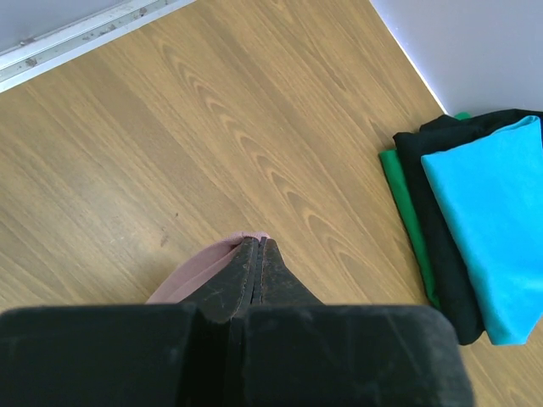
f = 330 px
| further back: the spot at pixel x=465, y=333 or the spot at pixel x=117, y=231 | The spot at pixel x=465, y=333. |
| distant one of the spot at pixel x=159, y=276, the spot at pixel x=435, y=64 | The spot at pixel x=435, y=64. |
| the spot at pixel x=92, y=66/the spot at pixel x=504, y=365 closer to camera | The spot at pixel x=92, y=66. |
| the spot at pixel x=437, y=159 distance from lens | 378 millimetres. |
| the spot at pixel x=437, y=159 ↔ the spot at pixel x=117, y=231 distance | 343 millimetres. |
